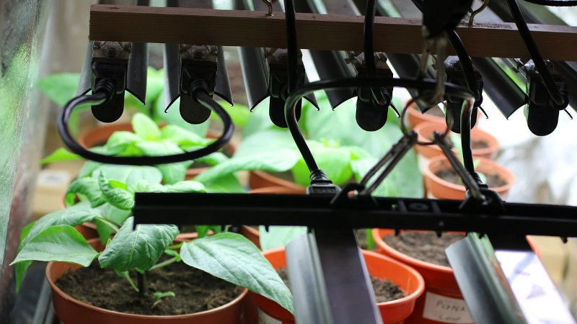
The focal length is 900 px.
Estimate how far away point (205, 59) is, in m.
0.751
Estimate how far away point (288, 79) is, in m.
0.751
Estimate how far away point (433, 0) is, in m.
0.637
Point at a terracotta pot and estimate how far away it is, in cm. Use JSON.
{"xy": [457, 189], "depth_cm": 116.6}
